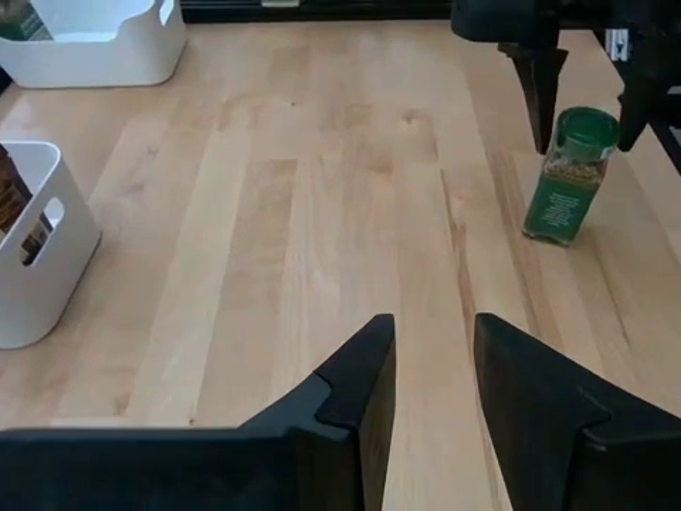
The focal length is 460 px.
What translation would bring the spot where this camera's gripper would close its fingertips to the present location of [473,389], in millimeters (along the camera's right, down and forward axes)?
(69, 71, 196)

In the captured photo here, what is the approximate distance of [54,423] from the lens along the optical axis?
1.037 feet

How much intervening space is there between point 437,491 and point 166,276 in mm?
260

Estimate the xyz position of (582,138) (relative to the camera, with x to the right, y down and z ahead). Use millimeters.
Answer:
(165, -80, 298)

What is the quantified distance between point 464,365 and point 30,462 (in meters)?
0.305

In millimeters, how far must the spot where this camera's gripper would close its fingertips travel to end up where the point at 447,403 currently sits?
213

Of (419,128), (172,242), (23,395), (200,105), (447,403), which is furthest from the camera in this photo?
(200,105)

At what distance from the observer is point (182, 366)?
0.333 meters

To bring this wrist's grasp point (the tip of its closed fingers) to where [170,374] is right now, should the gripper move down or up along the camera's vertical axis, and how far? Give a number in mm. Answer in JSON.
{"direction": "down", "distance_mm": 62}

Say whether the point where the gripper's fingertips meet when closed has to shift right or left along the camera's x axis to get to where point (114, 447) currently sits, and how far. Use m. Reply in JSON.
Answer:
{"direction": "left", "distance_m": 0.038}

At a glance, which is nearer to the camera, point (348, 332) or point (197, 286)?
point (348, 332)

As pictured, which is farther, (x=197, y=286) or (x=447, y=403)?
(x=197, y=286)

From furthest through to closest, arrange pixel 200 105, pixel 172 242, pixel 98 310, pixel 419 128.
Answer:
pixel 200 105, pixel 419 128, pixel 172 242, pixel 98 310

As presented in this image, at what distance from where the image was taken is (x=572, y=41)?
1.891 ft

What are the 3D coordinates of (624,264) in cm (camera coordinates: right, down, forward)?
(23.4, 0.8, 35.5)

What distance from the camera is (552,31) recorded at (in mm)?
260

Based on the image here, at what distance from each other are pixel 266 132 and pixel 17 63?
29.2 centimetres

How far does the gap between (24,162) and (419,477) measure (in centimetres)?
36.7

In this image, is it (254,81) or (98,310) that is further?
(254,81)

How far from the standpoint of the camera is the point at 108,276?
15.32 inches

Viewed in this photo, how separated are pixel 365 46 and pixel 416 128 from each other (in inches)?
7.06

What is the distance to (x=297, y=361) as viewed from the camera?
0.329m

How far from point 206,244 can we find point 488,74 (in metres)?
0.382

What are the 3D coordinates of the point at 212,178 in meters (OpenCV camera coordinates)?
(-0.121, -0.074, 0.455)

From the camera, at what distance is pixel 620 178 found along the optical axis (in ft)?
1.368

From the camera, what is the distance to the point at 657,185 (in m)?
0.408

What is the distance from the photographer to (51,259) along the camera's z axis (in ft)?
1.161
